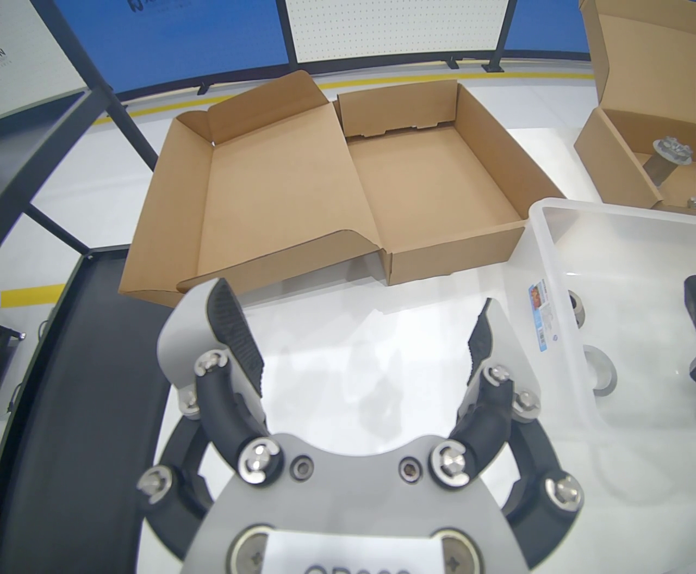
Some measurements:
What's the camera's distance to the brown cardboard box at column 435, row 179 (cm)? 37.5
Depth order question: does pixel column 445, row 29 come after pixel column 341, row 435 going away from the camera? yes
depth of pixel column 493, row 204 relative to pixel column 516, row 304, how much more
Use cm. 8.0
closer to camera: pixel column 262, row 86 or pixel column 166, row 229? pixel column 166, row 229
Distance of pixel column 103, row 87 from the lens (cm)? 30.8
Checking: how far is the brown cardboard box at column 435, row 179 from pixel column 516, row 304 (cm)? 21.3
